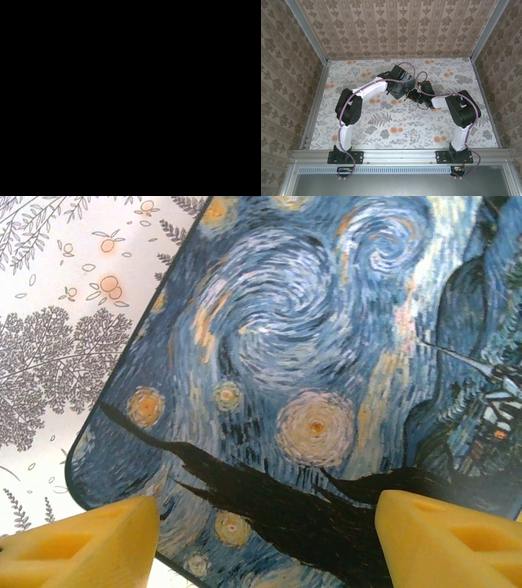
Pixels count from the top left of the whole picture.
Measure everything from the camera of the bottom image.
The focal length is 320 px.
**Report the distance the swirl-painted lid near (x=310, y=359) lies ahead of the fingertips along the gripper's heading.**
0.028 m

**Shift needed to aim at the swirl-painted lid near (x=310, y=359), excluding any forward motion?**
0.013 m right, 0.036 m up

